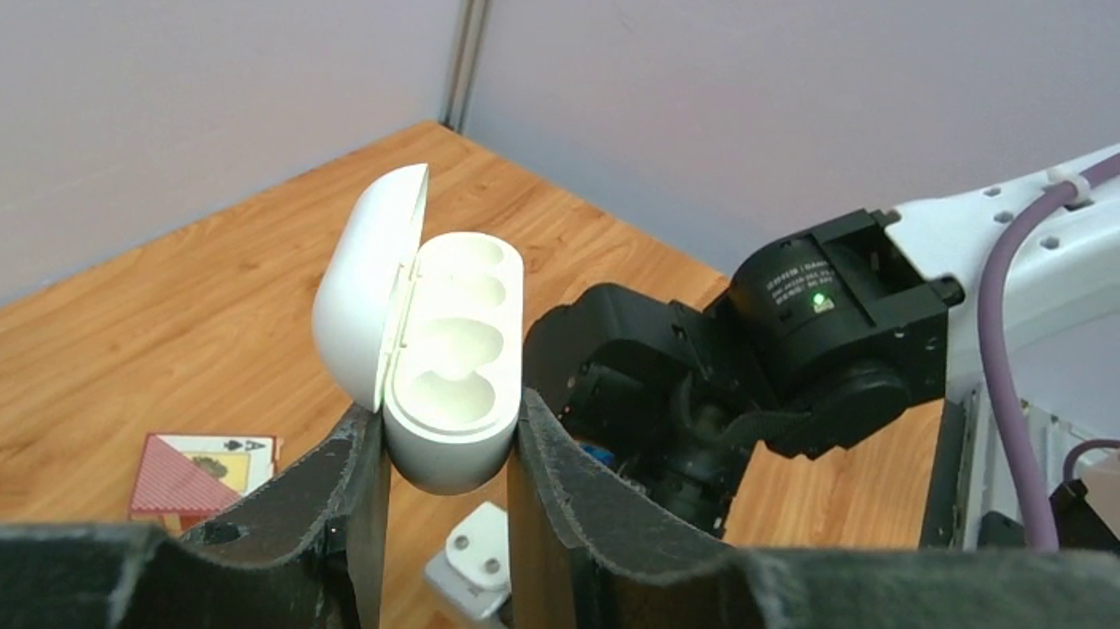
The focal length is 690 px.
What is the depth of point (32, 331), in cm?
55.3
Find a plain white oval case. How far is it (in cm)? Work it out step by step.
Pixel: (415, 316)
Edge pixels: (414, 482), (421, 163)
Size in the image = √((421 - 414)² + (482 - 163)²) = 319 px
Real size ≈ 6.2 cm
Depth = focal length × real size / size in the image = 690 × 6.2 / 319 = 13.4 cm
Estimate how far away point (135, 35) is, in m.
0.545
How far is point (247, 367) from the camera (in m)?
0.568
